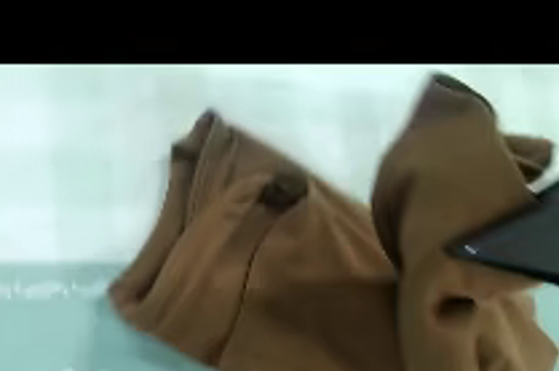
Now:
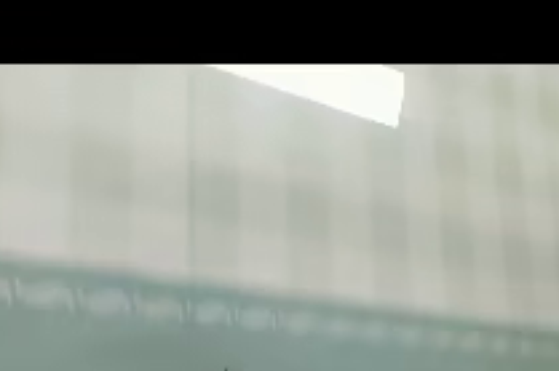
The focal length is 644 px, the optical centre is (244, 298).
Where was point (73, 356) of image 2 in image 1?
[71, 331]
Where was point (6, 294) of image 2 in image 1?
[5, 283]
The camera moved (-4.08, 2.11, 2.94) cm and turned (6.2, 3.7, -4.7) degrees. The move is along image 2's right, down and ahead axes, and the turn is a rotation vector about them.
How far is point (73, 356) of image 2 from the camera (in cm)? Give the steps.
Match in image 1: (71, 331)
Lens distortion: small
With the camera's turn undone = (71, 331) rotated by (-6.2, -3.7, 4.7) degrees = (18, 386)
Shift in x = 18 - 73 = -55 px
Pixels from centre = 18 - 244 = -226 px
Depth = (focal length · move right - pixels from centre · move ahead) / shift = (644 · (-4.08) - (-226) · 2.94) / (-55) = (-2627.52 - (-664.44)) / (-55) = -1963.08 / (-55) = 35.7 cm
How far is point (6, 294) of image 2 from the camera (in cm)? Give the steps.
Match in image 1: (5, 283)
Lens distortion: small
With the camera's turn undone = (5, 283) rotated by (-6.2, -3.7, 4.7) degrees = (-45, 331)
Shift in x = -45 - 6 = -51 px
Pixels from centre = -45 - 244 = -289 px
Depth = (focal length · move right - pixels from centre · move ahead) / shift = (644 · (-4.08) - (-289) · 2.94) / (-51) = (-2627.52 - (-849.66)) / (-51) = -1777.86 / (-51) = 34.9 cm
